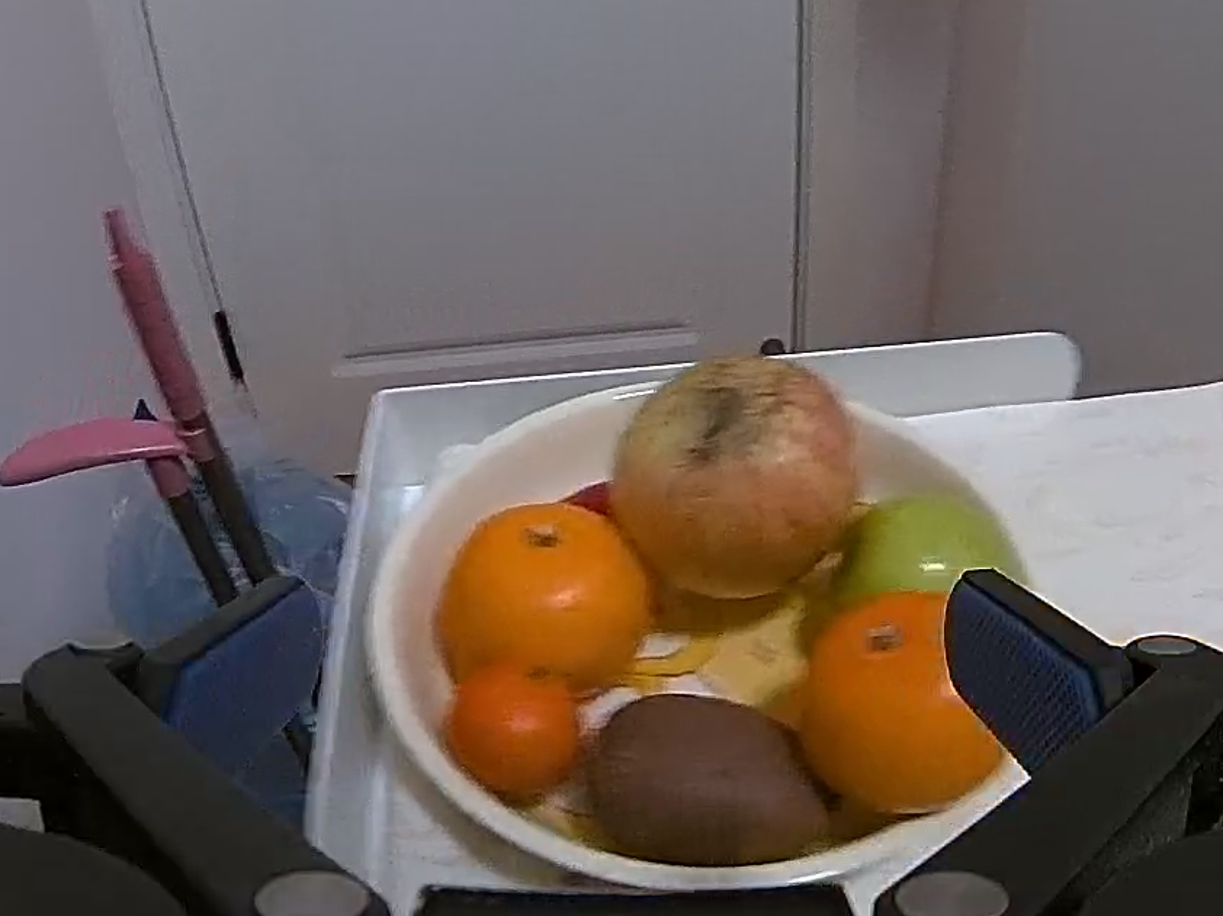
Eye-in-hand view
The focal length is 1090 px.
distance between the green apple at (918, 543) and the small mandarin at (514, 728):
11.9 cm
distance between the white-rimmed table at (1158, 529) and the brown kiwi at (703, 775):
21.1 cm
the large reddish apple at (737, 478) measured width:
7.1 cm
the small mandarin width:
3.5 cm
